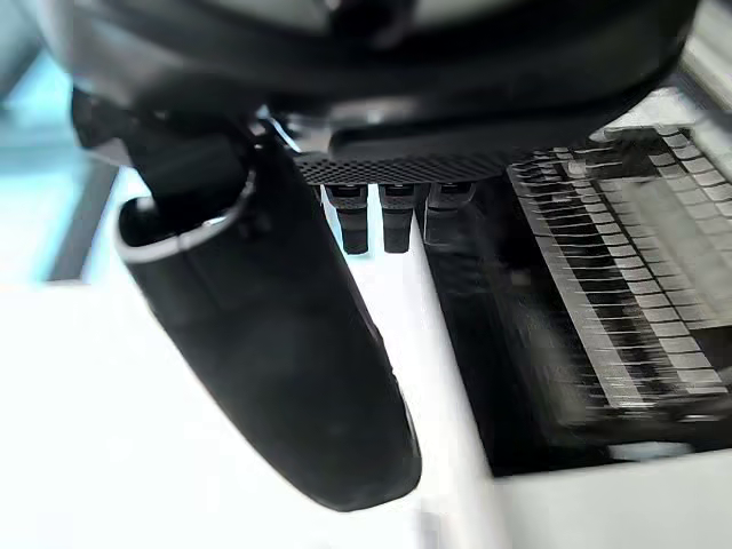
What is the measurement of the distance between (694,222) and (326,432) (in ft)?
2.380

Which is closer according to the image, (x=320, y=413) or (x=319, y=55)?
(x=319, y=55)

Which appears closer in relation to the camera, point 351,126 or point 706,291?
point 351,126

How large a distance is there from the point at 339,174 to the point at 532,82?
48 millimetres

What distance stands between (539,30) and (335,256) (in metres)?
0.043

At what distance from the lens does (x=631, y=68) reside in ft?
0.150

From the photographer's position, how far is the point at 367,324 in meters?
0.071

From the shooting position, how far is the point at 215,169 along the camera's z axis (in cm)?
5.2

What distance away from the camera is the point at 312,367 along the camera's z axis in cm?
6.2

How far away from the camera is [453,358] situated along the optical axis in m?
0.424

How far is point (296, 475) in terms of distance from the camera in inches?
2.80

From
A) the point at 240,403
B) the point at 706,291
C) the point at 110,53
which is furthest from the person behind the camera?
the point at 706,291

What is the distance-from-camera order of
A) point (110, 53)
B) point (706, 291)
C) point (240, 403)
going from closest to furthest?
1. point (110, 53)
2. point (240, 403)
3. point (706, 291)

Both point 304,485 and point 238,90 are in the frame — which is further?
point 304,485

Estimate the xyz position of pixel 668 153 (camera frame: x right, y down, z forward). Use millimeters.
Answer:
(554, -231, 634)

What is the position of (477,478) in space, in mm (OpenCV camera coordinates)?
(108, 202, 348)

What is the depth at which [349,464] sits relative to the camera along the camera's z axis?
0.073 metres

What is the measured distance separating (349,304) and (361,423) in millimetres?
26

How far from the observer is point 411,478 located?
3.36 inches

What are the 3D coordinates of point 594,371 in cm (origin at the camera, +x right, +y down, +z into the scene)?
(28.4, 11.7, 43.6)

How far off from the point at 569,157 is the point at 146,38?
2.452 ft

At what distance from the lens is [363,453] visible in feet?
0.240
